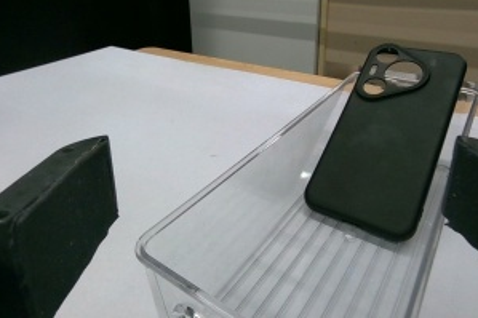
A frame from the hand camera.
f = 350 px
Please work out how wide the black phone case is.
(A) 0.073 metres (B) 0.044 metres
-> (A)
